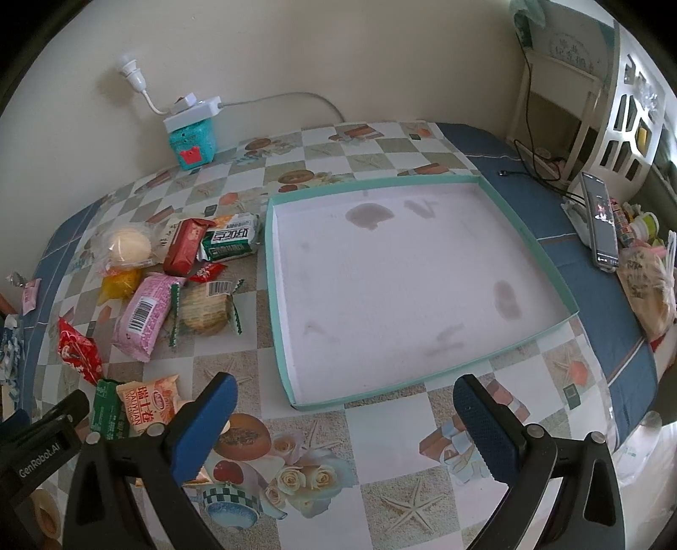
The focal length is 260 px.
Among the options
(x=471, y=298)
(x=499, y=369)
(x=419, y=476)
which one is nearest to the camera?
(x=419, y=476)

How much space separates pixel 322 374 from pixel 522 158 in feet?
1.93

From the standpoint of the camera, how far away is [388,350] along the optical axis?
0.21 meters

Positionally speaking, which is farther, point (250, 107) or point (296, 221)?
point (250, 107)

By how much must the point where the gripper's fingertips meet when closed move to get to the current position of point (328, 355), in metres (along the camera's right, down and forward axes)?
(-0.013, 0.009, 0.076)

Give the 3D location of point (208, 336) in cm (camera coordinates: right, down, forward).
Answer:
(-12.5, 3.5, 21.7)

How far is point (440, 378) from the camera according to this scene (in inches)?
7.57

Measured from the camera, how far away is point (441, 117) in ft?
1.54

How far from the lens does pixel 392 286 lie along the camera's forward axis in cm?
23.8

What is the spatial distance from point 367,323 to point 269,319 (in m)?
0.09

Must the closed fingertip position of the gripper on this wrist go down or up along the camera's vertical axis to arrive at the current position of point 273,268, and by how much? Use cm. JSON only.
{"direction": "up", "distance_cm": 6.3}

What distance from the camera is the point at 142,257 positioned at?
0.22 meters

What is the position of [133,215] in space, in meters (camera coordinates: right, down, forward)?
(-0.378, -0.148, 0.337)

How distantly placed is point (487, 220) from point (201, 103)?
504 millimetres

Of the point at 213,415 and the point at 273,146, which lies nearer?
the point at 213,415

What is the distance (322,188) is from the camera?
281 mm

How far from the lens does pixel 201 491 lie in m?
0.14

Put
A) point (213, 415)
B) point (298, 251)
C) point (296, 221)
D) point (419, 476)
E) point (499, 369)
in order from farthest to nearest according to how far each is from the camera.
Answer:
point (296, 221) > point (298, 251) > point (499, 369) > point (419, 476) > point (213, 415)

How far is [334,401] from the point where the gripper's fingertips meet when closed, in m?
0.06

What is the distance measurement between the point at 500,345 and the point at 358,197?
228 millimetres

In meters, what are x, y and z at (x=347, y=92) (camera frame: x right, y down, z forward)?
(0.009, -0.414, 0.402)

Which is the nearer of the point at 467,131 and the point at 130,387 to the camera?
the point at 130,387

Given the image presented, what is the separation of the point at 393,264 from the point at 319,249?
0.251ft

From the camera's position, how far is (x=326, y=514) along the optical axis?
0.14 m

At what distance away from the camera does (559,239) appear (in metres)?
0.28

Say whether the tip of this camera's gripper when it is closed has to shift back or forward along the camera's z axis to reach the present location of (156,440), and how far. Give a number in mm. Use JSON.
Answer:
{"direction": "back", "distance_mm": 74}

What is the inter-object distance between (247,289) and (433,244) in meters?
0.20
